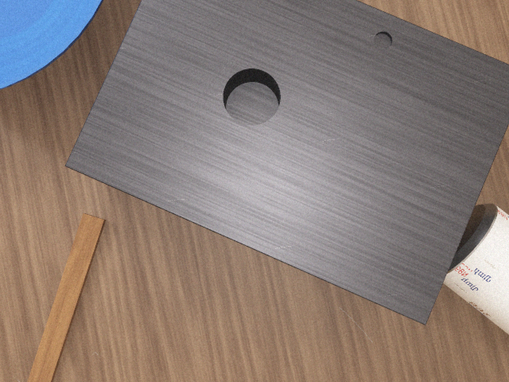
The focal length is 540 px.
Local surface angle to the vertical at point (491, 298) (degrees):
42
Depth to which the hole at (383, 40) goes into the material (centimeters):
0.3
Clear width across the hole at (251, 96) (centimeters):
3.0
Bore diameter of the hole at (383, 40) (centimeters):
0.9
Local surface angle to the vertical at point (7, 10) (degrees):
90
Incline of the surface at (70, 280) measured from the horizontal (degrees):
0
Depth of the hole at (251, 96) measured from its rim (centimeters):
2.6
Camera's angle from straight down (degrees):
4
